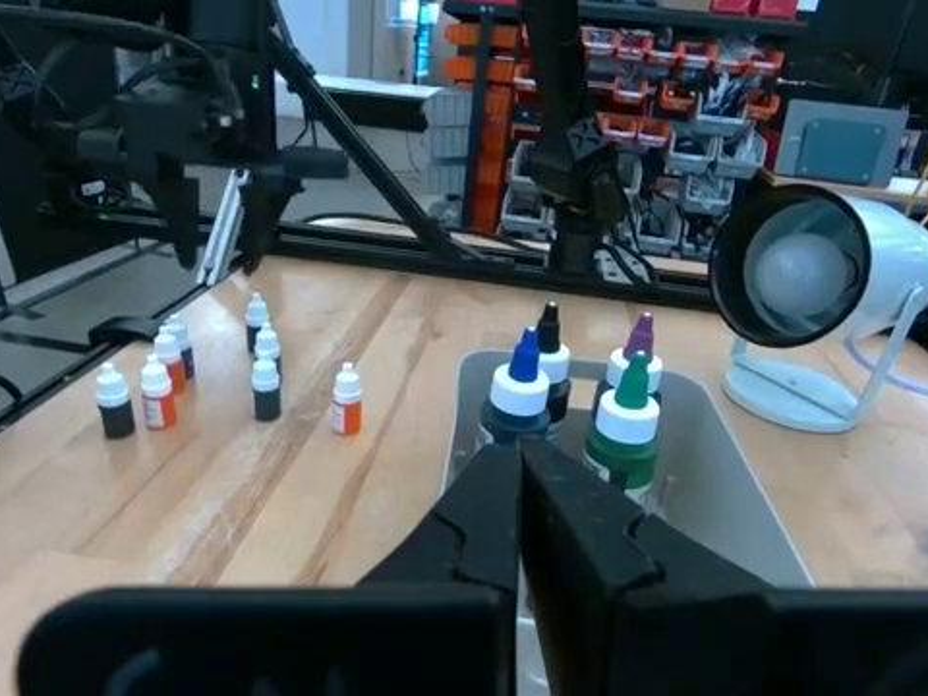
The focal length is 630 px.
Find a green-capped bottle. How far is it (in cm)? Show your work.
Pixel: (621, 443)
Opposite edges: (594, 421), (656, 430)
Size in pixels = √((656 - 594)² + (430 - 421)²) = 63 px
True size ≈ 2.8 cm
Depth = focal length · true size / size in pixels = 630 · 2.8 / 63 = 28.0 cm
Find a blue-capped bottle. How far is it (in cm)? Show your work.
Pixel: (515, 408)
Opposite edges: (492, 387), (548, 387)
Size in pixels = 548 - 492 = 56 px
True size ≈ 2.7 cm
Depth = focal length · true size / size in pixels = 630 · 2.7 / 56 = 30.4 cm
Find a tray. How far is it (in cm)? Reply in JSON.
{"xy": [716, 503], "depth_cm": 30.6}
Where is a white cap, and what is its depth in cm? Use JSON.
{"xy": [111, 379], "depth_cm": 38.2}
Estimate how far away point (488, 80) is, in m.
2.414
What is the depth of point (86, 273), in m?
2.713
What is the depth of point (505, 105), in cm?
239.2
